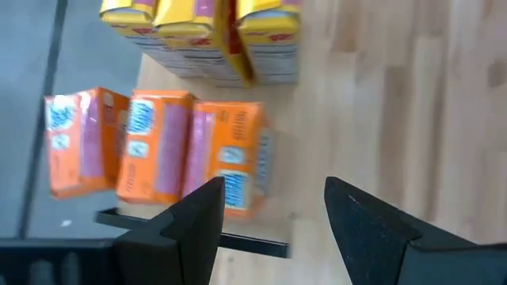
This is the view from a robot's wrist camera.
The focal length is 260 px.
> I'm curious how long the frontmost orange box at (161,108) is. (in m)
about 0.071 meters
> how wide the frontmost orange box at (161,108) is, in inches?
about 1.6 inches
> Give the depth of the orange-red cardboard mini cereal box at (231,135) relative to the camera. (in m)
about 0.157 meters
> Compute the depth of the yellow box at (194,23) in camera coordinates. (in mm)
about 166 millimeters
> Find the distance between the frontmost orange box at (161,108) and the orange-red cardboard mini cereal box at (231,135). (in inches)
about 1.9 inches
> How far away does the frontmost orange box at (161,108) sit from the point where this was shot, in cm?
about 16.2 centimeters
